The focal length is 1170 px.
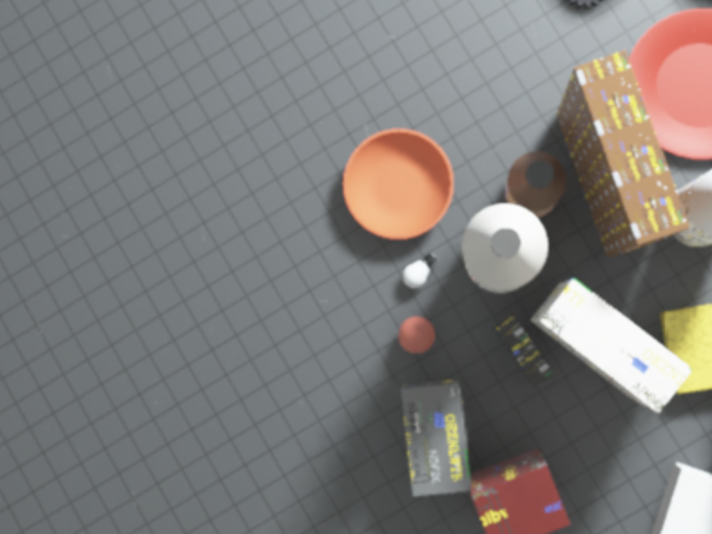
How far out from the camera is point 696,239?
1.345 m

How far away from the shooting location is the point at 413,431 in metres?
1.371

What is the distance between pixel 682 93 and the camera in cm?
142.4

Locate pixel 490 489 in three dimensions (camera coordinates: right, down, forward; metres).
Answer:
(0.145, 0.240, 1.267)

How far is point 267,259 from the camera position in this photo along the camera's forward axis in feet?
4.836

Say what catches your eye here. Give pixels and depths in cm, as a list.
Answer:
- box [435, 437]: 136.8 cm
- plate [705, 82]: 142.2 cm

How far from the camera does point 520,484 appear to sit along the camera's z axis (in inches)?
49.77

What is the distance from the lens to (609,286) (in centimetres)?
142.9

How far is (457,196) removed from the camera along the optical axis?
1.452 metres

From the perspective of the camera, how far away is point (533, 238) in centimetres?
118.3
